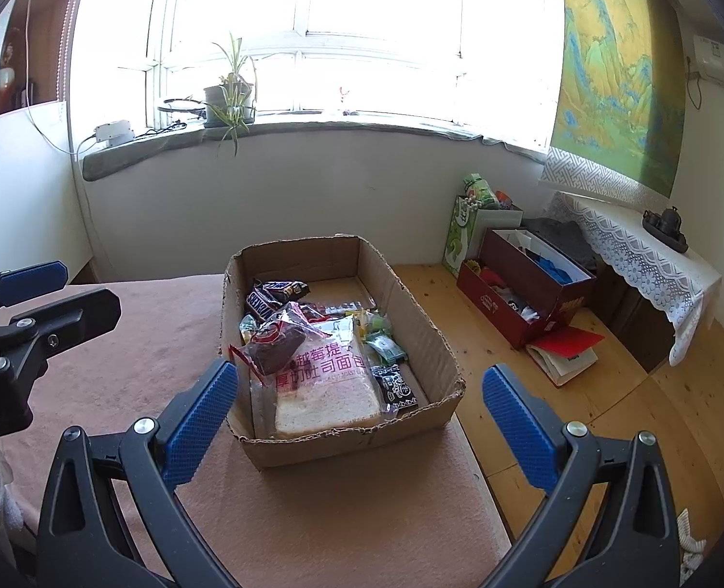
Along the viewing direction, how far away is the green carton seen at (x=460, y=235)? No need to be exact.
33 in
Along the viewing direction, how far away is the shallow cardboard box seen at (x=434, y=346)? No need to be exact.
10 in
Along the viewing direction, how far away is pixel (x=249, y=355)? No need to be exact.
8 in
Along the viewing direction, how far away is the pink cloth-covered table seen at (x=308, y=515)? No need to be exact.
6 in
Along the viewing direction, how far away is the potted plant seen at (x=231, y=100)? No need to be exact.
19 in
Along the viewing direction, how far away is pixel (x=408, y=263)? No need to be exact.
37 in
